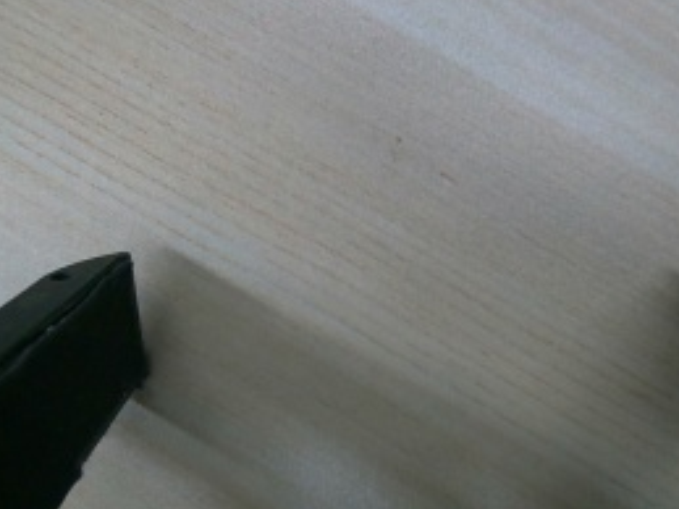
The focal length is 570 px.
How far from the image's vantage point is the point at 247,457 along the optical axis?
0.101 metres

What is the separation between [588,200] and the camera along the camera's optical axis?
0.098 meters

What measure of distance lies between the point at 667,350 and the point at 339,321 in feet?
0.189

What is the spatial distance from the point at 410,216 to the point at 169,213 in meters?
0.042

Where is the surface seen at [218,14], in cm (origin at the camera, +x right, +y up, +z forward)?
(-2.1, 4.3, 10.1)

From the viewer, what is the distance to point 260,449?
10.1 cm

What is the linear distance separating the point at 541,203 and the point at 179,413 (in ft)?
0.240

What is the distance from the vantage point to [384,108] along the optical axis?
3.93 inches

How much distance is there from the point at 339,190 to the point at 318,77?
0.80 inches

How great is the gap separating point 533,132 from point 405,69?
0.083ft

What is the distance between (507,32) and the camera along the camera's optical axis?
99mm

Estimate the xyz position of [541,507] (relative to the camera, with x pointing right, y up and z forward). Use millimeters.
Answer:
(35, -44, 98)

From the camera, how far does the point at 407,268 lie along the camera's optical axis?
0.100 meters

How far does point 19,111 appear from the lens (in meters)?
0.103

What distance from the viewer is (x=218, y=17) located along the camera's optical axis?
0.101 meters

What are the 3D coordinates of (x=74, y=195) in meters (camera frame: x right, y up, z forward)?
(-0.047, 0.011, 0.103)

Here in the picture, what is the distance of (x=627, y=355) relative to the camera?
9.8 centimetres

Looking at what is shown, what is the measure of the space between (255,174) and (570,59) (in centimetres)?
5.9
